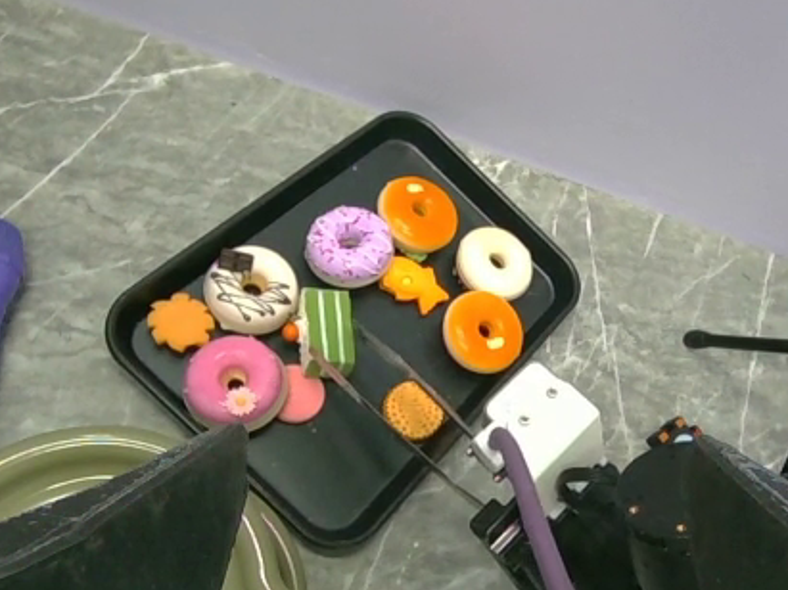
Does the pink donut at (232,376) come before or after the image centre in a left-to-right scan?
A) before
B) after
A
Does a rightward nudge carry the pink donut at (232,376) away from the centre or toward the centre of the image?
A) toward the centre
B) away from the centre
A
